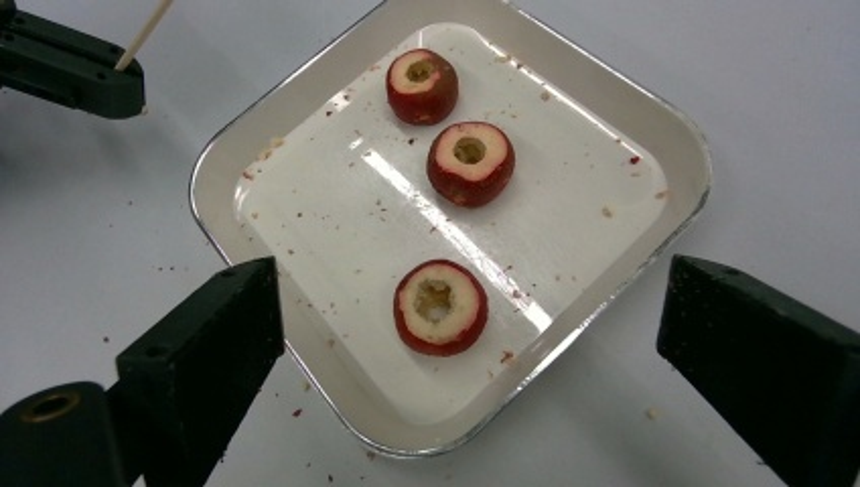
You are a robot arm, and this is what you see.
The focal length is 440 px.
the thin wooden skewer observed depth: 16.4 centimetres
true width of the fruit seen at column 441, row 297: 2.9 centimetres
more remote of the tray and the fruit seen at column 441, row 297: the tray
